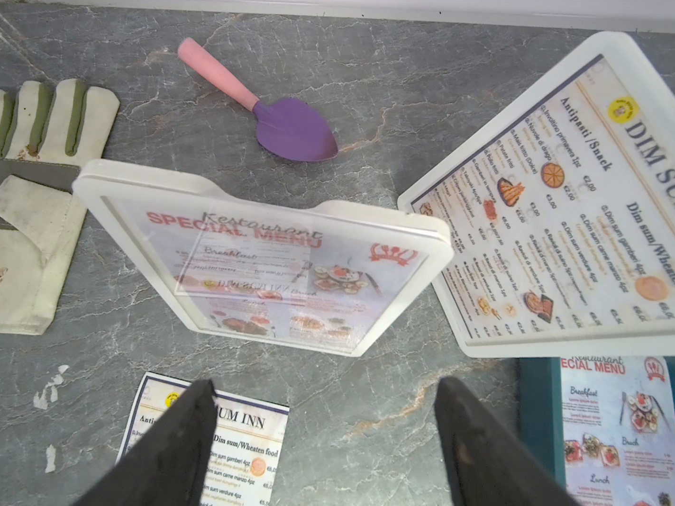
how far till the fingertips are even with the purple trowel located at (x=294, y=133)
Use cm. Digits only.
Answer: 31.2
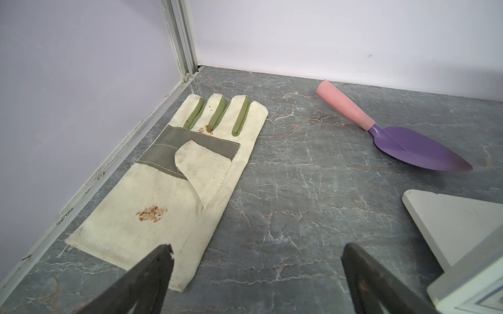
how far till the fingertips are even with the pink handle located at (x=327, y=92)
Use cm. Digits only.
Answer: 23.4
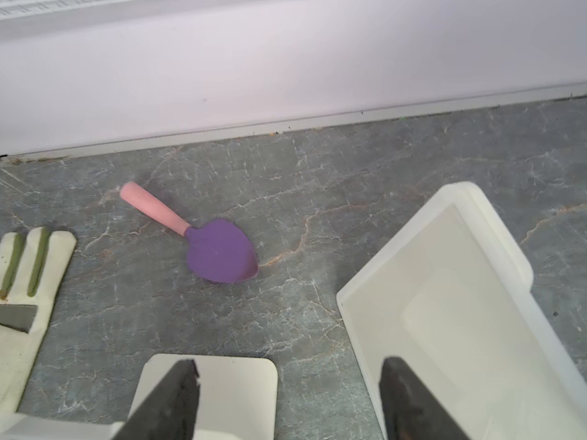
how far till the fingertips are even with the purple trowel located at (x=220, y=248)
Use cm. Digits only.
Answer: 26.3
